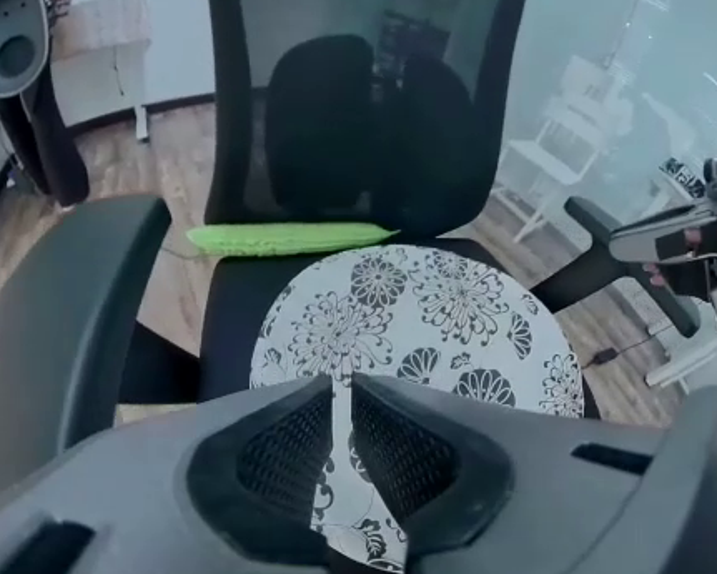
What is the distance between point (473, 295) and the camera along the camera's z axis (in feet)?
1.164

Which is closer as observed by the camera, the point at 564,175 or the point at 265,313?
the point at 265,313

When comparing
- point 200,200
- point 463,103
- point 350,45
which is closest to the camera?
point 350,45

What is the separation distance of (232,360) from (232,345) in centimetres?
1.7

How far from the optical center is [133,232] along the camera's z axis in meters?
0.105

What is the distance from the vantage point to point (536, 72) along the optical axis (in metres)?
1.108

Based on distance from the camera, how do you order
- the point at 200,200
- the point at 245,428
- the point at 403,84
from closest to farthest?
the point at 245,428 → the point at 403,84 → the point at 200,200

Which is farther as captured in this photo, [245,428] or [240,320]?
[240,320]

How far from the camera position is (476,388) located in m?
0.282

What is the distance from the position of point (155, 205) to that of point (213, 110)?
2.071 m

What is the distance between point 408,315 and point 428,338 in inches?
1.51

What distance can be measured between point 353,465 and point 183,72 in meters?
2.323

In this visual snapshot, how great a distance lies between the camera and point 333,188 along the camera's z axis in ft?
1.107

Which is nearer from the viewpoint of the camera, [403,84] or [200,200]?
[403,84]

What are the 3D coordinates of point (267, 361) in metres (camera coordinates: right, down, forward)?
(-0.087, 0.074, 0.234)

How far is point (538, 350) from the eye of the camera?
302 millimetres

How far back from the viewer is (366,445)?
0.359ft

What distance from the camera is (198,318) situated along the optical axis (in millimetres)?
692

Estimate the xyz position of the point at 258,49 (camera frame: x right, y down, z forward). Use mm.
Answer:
(-108, -263, 193)

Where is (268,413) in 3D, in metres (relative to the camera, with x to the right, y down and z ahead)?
(-0.028, 0.042, 0.076)

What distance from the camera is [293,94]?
237 mm

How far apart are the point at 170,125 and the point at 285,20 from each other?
1787 millimetres

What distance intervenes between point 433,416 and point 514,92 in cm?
210.8
